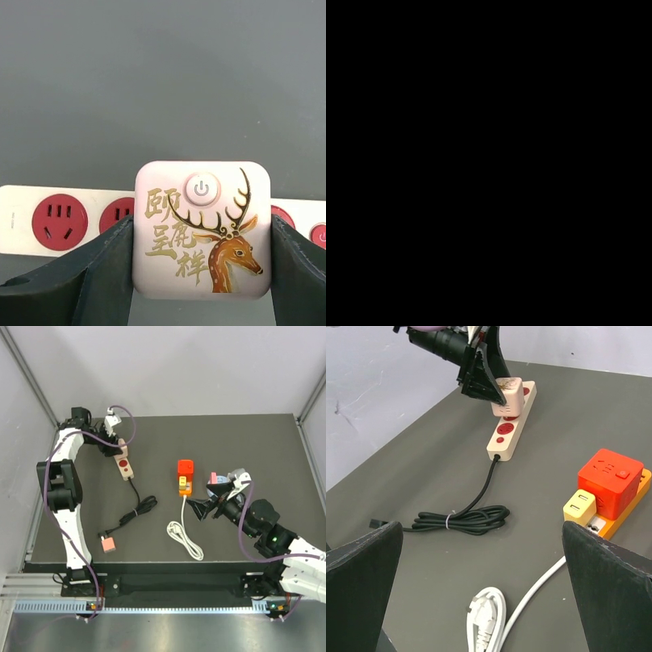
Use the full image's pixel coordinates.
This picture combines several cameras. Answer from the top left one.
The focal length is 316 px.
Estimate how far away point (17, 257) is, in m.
0.23
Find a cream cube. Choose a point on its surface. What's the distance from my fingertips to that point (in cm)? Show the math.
Where the fingertips would meet: at (201, 224), depth ≈ 14.9 cm
Cream cube: at (179, 256), depth ≈ 12.3 cm
Forward = object depth - fingertip depth = 12.3 - 14.9 = -2.6 cm
Right of the fingertips ≈ -0.9 cm
Down from the fingertips ≈ 0.9 cm
Distance = sqrt(forward^2 + right^2 + down^2) = sqrt((-2.6)^2 + (-0.9)^2 + 0.9^2) = 2.9 cm
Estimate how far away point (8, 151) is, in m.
0.23
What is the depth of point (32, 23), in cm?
23.9
